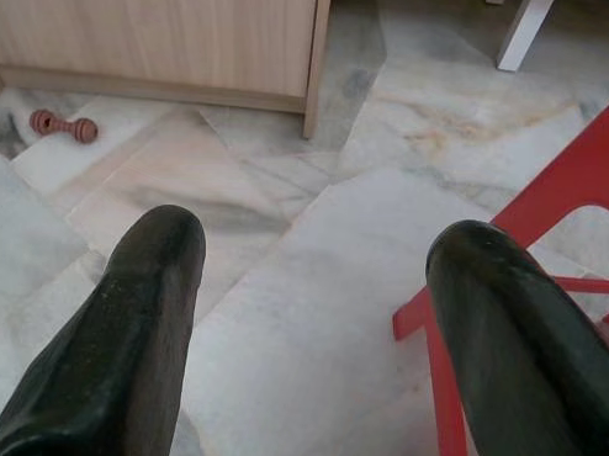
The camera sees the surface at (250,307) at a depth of 66.3 cm.
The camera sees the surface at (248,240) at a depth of 72.3 cm.
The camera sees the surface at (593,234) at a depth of 77.9 cm.
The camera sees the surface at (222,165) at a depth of 80.0 cm.
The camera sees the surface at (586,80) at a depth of 99.5 cm.
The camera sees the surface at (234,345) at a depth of 63.1 cm.
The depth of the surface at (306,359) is 62.8 cm.
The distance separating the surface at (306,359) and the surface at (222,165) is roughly 34.2 cm.
